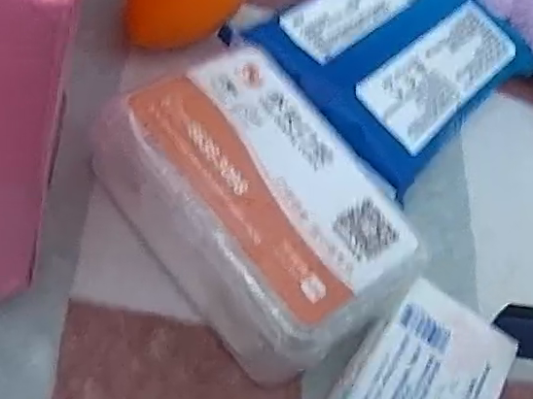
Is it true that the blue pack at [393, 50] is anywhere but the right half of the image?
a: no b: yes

a

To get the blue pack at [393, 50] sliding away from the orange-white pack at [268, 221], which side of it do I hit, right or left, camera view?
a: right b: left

b

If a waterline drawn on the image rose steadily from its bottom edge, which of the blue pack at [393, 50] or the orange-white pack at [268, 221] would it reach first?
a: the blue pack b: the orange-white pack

b

